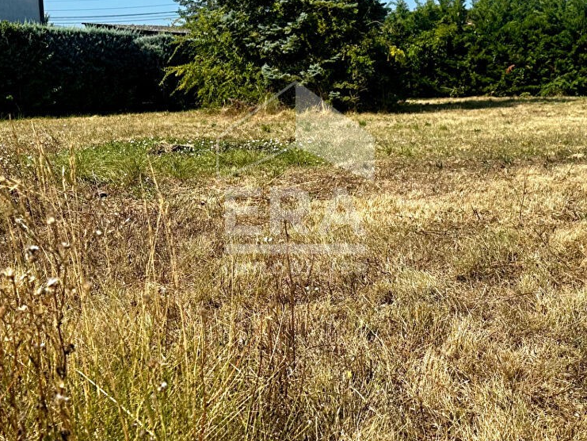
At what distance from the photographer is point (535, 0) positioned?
21286 mm

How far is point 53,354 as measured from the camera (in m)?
1.60

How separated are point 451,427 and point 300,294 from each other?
119cm

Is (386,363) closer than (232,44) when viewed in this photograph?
Yes

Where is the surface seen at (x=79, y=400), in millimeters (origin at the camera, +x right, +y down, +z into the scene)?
(-537, 448, 1699)

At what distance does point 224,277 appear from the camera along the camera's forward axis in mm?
3242

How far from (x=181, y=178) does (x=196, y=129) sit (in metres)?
4.68

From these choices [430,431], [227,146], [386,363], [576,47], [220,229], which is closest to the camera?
[430,431]

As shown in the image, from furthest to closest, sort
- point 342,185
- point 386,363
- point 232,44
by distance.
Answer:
point 232,44, point 342,185, point 386,363

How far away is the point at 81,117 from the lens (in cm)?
1378

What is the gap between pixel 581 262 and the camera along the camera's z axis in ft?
11.9

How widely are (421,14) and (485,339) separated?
62.0ft

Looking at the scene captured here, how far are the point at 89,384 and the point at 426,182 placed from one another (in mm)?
4489

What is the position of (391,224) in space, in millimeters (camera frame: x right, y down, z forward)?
(648, 24, 4388)

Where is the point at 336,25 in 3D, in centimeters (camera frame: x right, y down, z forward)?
(81, -371, 1241)

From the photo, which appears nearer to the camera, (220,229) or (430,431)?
(430,431)

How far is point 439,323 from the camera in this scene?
9.29ft

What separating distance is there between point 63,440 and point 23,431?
0.13 metres

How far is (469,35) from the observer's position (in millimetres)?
19201

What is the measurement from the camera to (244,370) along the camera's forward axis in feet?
7.28

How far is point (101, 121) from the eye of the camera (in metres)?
12.5

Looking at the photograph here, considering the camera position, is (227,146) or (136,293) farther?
(227,146)

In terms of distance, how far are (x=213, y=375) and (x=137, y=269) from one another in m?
1.50
